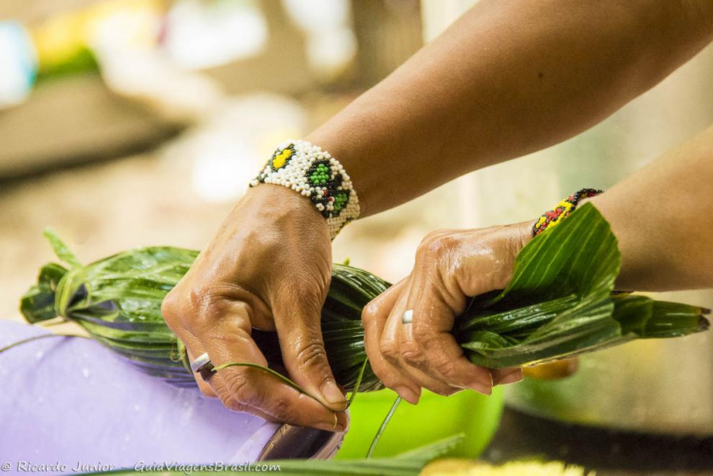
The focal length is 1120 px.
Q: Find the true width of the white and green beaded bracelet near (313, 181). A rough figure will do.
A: 3 centimeters
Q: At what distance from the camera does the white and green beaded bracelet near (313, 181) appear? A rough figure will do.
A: 70 centimeters
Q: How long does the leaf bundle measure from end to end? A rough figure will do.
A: 37 centimeters
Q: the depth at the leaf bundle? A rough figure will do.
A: 59 centimeters
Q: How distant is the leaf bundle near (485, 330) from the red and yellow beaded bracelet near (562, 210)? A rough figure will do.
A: 8 centimeters
